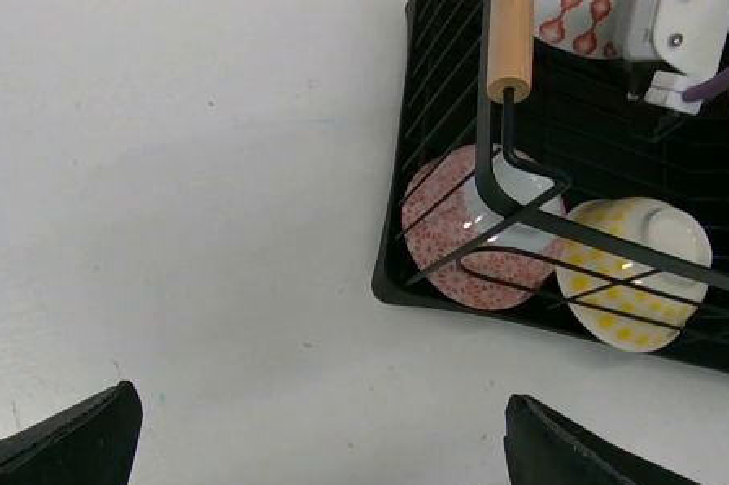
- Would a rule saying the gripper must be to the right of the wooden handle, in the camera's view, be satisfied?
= no
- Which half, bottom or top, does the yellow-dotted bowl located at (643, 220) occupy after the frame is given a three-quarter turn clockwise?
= top
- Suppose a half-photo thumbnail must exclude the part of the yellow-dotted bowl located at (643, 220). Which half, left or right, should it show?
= left
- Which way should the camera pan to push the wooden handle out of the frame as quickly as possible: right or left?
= left
